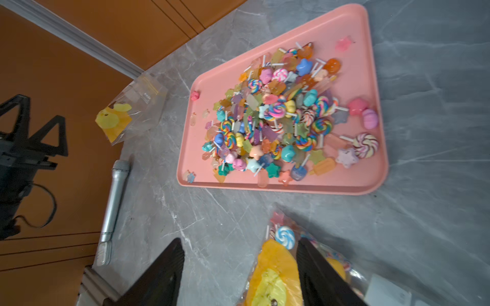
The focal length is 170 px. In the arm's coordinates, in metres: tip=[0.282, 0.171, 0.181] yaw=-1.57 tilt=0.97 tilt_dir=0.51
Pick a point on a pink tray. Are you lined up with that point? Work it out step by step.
Pink tray: at (371, 172)
Where the gripper would land, going straight down: (316, 228)
Error right in the picture ≈ 0.072 m
Error up in the picture ≈ 0.060 m
Picture right, in the arm's axes = (cos(yaw), sin(yaw)) = (cos(-1.57), sin(-1.57)) = (0.001, -1.000)
Picture up, in the arm's axes = (-sin(yaw), cos(yaw)) = (1.000, 0.001)
Move = error right * picture right + error up * picture up = 0.072 * (0.001, -1.000) + 0.060 * (1.000, 0.001) = (0.060, -0.072) m
New position = tip + move = (0.282, 0.171) + (0.060, -0.072) = (0.342, 0.099) m
Distance to move = sqrt(0.060^2 + (-0.072)^2) = 0.094 m
Lined up (within 0.02 m)? 0.094 >= 0.02, so no
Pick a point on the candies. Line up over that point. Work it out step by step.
Candies: at (278, 114)
Where the gripper would land, going straight down: (316, 228)
Error right in the picture ≈ -0.019 m
Error up in the picture ≈ 0.142 m
Picture right, in the arm's axes = (cos(yaw), sin(yaw)) = (cos(-1.57), sin(-1.57)) = (0.001, -1.000)
Picture up, in the arm's axes = (-sin(yaw), cos(yaw)) = (1.000, 0.001)
Move = error right * picture right + error up * picture up = -0.019 * (0.001, -1.000) + 0.142 * (1.000, 0.001) = (0.142, 0.019) m
New position = tip + move = (0.282, 0.171) + (0.142, 0.019) = (0.424, 0.190) m
Distance to move = sqrt(0.142^2 + 0.019^2) = 0.143 m
Already lined up (within 0.02 m)? 0.143 >= 0.02, so no
